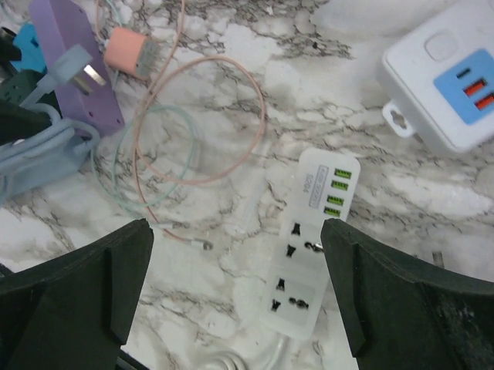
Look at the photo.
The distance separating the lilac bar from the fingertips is 31.1 centimeters.
